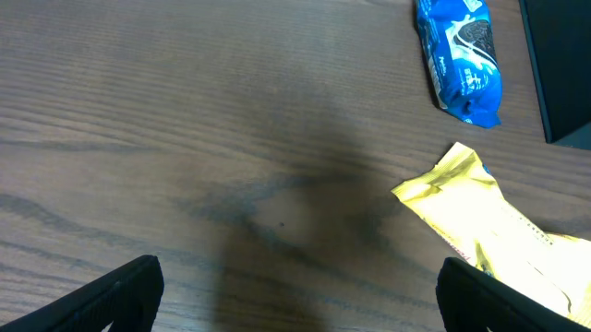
Question: To approach the yellow packet at [532, 258] from its side facing toward the gripper, should you come in from the left or right, in the camera's view?
Answer: left

Question: Once the photo is flipped left to right, which side of the frame holds the yellow packet at [532, 258], left or right?
Answer: left

Question: Would a gripper nudging the blue Oreo pack at [452, 19] straight to the image's vertical midline push it left or right?
Answer: left

Question: Does the blue Oreo pack at [452, 19] come after or before the image centre in a right-to-left scan?
Answer: before

